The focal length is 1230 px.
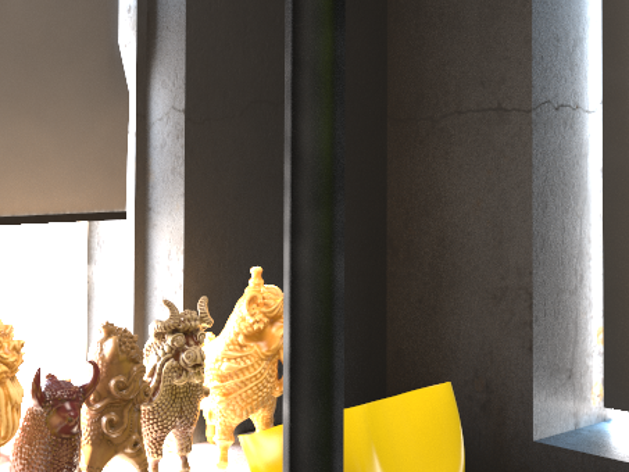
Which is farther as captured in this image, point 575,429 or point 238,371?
point 575,429

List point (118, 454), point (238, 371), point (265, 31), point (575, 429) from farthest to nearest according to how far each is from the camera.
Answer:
point (575, 429), point (265, 31), point (238, 371), point (118, 454)

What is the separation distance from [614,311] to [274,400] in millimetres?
1570

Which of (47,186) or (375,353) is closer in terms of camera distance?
(47,186)

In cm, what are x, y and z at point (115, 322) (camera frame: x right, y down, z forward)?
(-73, 32, 453)

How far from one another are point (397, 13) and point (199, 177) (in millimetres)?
1229

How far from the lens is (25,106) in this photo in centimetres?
404

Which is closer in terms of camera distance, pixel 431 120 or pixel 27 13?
pixel 27 13

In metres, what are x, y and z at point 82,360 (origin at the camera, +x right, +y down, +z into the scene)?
(-0.87, 0.47, 4.65)

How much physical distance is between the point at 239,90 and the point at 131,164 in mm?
479

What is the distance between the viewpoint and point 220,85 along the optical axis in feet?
14.4

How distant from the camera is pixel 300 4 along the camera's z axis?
0.23 metres

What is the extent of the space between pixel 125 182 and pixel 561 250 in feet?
5.50

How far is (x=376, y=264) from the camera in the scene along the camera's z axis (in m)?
5.10

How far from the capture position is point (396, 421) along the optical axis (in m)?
3.60

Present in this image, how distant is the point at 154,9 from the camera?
172 inches

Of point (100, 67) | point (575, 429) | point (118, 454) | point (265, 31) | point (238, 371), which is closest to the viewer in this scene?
point (118, 454)

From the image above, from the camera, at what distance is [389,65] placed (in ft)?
16.6

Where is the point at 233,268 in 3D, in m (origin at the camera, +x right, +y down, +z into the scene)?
(-0.29, 0.12, 4.51)

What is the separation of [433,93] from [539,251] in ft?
2.44

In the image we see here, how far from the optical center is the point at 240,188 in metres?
4.51

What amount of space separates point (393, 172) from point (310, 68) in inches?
192

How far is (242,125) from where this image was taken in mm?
4497
